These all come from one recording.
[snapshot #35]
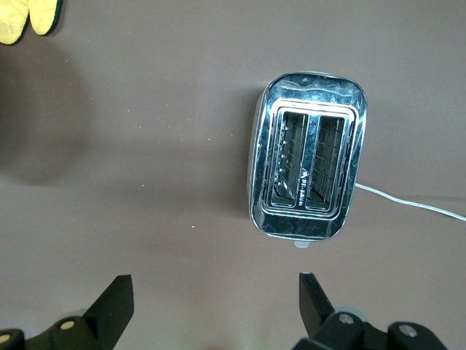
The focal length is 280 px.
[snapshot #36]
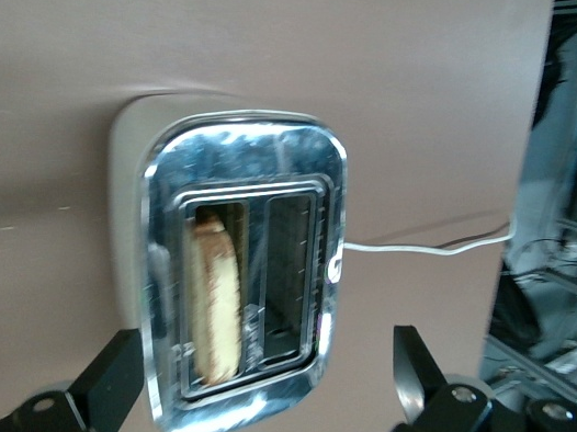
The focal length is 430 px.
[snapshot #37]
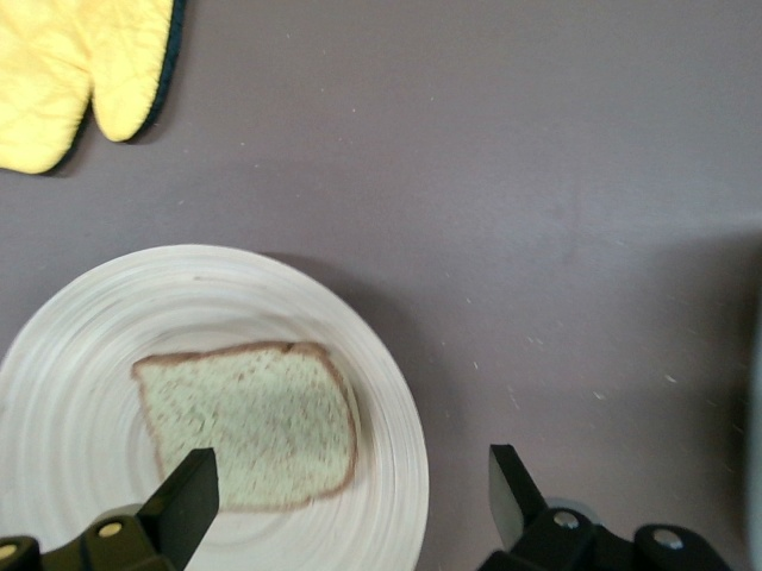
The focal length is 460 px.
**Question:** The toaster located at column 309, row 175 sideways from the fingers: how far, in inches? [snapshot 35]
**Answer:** 4.9 to the right

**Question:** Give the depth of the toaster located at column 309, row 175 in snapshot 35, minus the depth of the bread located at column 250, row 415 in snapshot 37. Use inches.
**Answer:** 4.3

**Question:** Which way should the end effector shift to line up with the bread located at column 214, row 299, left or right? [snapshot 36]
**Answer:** left

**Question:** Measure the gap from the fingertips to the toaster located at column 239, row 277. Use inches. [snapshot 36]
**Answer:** 5.3

